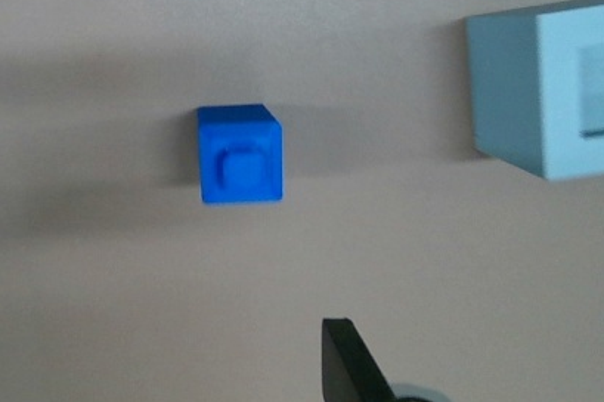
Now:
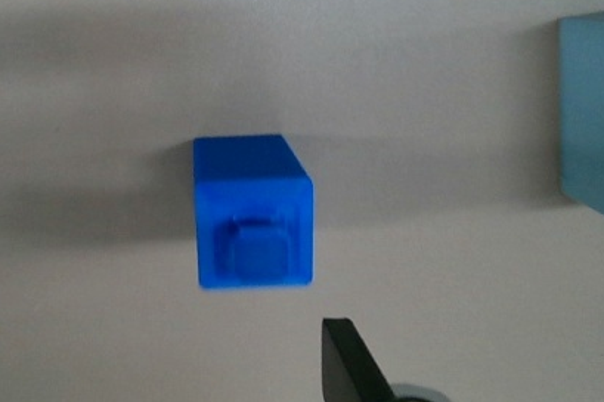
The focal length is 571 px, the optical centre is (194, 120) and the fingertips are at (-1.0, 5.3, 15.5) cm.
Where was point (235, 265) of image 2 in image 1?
[227, 182]
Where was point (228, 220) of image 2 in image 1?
[222, 151]
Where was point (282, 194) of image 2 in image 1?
[260, 132]
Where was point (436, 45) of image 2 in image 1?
[376, 36]
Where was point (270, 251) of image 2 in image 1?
[252, 171]
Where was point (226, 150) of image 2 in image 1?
[221, 110]
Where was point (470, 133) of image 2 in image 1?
[404, 103]
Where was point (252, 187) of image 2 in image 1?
[239, 128]
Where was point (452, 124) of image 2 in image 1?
[391, 96]
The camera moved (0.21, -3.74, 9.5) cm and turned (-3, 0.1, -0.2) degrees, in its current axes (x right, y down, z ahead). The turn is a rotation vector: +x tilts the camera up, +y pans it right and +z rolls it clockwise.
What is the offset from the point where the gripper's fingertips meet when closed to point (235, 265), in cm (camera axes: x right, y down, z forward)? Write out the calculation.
Same point in image 1: (227, 182)
Lens distortion: small
Corrected for the turn = (227, 182) rotated by (3, -0.1, 0.2) degrees = (226, 152)
Parallax in y = 152 − 265 = -113 px
Pixels from centre = 152 − 120 = 32 px
Depth = (focal length × move down − pixels from centre × move ahead) / parallax = (571 × (-3.74) − 32 × 9.5) / (-113) = (-2135.54 − 304) / (-113) = -2439.54 / (-113) = 21.6 cm
Right of the camera = (x − centre x) × depth / focal length = (235 − 194) × 21.6 / 571 = 1.6 cm
Down from the camera = (y − centre y) × depth / focal length = (265 − 120) × 21.6 / 571 = 5.5 cm
From the fingertips = (right, down, depth) − fingertips = (1.6, 5.5, 21.6) − (-1.0, 5.3, 15.5) = (2.6, 0.2, 6.1) cm
Would closing now pinch that exact spot? no
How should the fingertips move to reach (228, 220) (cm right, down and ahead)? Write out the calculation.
Same point in image 1: (222, 151)
Lens distortion: small
Corrected for the turn = (222, 151) rotated by (3, -0.1, 0.2) degrees = (221, 121)
Parallax in y = 121 − 220 = -99 px
Pixels from centre = 121 − 120 = 1 px
Depth = (focal length × move down − pixels from centre × move ahead) / parallax = (571 × (-3.74) − 1 × 9.5) / (-99) = (-2135.54 − 9.5) / (-99) = -2145.04 / (-99) = 21.7 cm
Right of the camera = (x − centre x) × depth / focal length = (228 − 194) × 21.7 / 571 = 1.3 cm
Down from the camera = (y − centre y) × depth / focal length = (220 − 120) × 21.7 / 571 = 3.8 cm
From the fingertips = (right, down, depth) − fingertips = (1.3, 3.8, 21.7) − (-1.0, 5.3, 15.5) = (2.3, -1.5, 6.2) cm
Would closing now pinch that exact spot? no
